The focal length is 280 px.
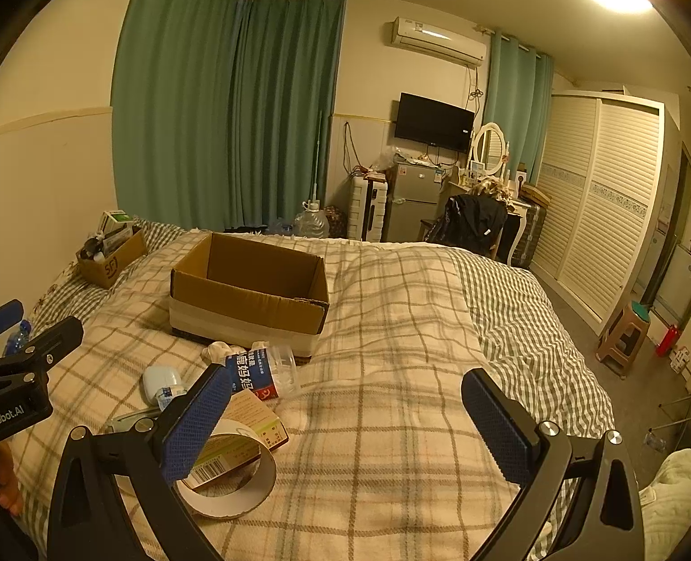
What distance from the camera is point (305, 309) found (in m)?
0.35

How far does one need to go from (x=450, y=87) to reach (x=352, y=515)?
2868 millimetres

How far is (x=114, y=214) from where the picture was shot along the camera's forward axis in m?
0.61

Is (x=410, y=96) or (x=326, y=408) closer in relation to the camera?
(x=326, y=408)

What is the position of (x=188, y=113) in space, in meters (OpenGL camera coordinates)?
(-0.995, 1.069, -1.311)

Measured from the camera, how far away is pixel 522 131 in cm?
208.9

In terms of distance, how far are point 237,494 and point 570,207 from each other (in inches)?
115.72

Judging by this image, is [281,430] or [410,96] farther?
[410,96]

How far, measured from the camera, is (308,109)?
211.6 cm

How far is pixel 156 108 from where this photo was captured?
95.9cm

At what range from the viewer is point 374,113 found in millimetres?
2129

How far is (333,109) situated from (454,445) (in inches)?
99.90

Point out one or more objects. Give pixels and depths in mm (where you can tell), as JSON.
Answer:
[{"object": "smaller cardboard box", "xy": [111, 258], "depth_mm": 559}, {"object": "white earbud case", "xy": [158, 381]}, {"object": "blue label", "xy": [259, 370], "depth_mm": 279}, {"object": "open empty cardboard box", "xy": [248, 287]}, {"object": "tape roll", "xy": [234, 475], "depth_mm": 182}, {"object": "flat carton", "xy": [241, 439]}]

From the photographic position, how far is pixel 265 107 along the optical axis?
2072 millimetres

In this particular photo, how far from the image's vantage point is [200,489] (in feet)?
0.53

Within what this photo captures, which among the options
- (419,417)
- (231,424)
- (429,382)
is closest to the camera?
(231,424)

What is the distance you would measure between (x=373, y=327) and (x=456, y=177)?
229.2 centimetres

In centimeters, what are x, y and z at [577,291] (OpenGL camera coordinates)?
(208.6, -8.2, -184.4)
